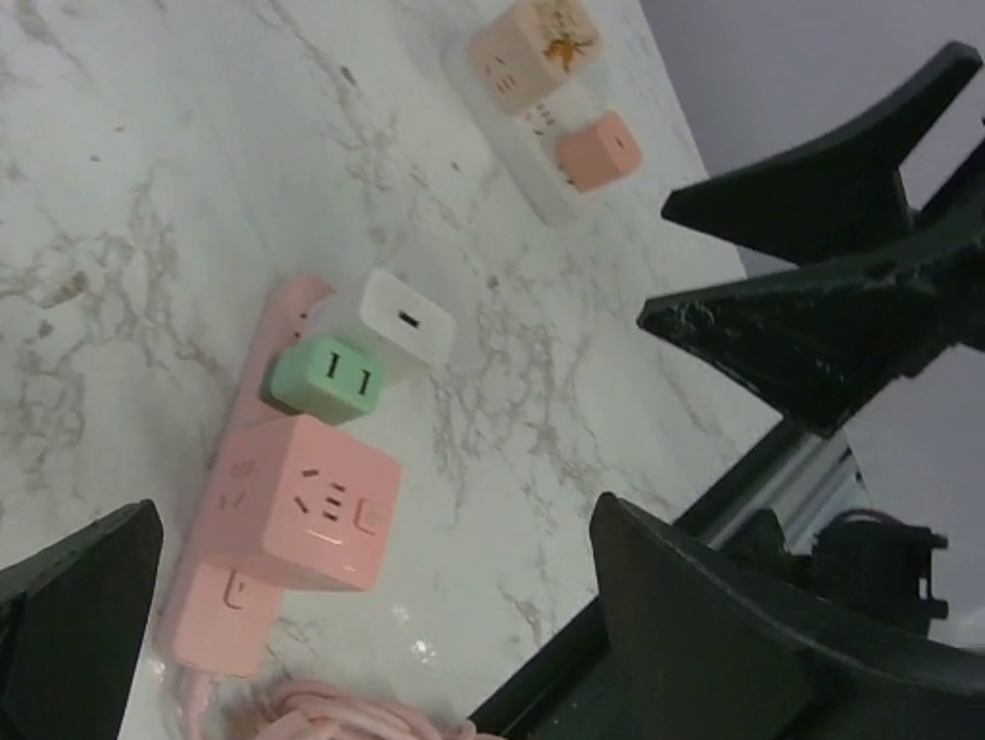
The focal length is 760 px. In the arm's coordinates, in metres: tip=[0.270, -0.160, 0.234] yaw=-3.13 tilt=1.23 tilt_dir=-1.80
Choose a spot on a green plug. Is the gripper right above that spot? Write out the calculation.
Green plug: at (321, 377)
Where the gripper would land: (92, 578)
Gap right in the picture ≈ 0.073 m
Gap up in the picture ≈ 0.086 m
Picture right, in the arm's axes = (cos(yaw), sin(yaw)) = (cos(-3.13), sin(-3.13)) = (-1.000, -0.012)
Picture up, in the arm's axes = (-sin(yaw), cos(yaw)) = (0.012, -1.000)
Move = gap right × picture right + gap up × picture up = 0.073 × (-1.000, -0.012) + 0.086 × (0.012, -1.000) = (-0.072, -0.087) m
Target = tip + move = (0.270, -0.160) + (-0.072, -0.087) = (0.198, -0.247) m
Length of the move = √((-0.072)² + (-0.087)²) = 0.113 m
Lined up (within 0.02 m)? 0.113 ≥ 0.02, so no
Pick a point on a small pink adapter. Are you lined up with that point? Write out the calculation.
Small pink adapter: at (300, 498)
Where the gripper would land: (92, 578)
Gap right in the picture ≈ 0.056 m
Gap up in the picture ≈ 0.028 m
Picture right, in the arm's axes = (cos(yaw), sin(yaw)) = (cos(-3.13), sin(-3.13)) = (-1.000, -0.012)
Picture up, in the arm's axes = (-sin(yaw), cos(yaw)) = (0.012, -1.000)
Move = gap right × picture right + gap up × picture up = 0.056 × (-1.000, -0.012) + 0.028 × (0.012, -1.000) = (-0.056, -0.029) m
Target = tip + move = (0.270, -0.160) + (-0.056, -0.029) = (0.214, -0.189) m
Length of the move = √((-0.056)² + (-0.029)²) = 0.063 m
Lined up (within 0.02 m)? 0.063 ≥ 0.02, so no
